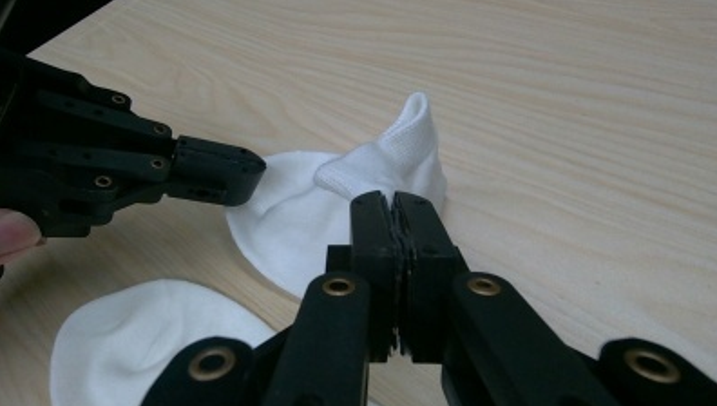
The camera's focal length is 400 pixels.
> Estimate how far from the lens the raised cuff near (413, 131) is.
About 12.0 cm
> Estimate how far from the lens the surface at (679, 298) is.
About 15.4 cm
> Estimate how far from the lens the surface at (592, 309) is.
About 15.7 cm
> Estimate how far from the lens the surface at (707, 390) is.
About 5.2 cm
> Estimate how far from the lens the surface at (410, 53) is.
About 26.5 cm
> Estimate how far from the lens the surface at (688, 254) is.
About 16.3 cm
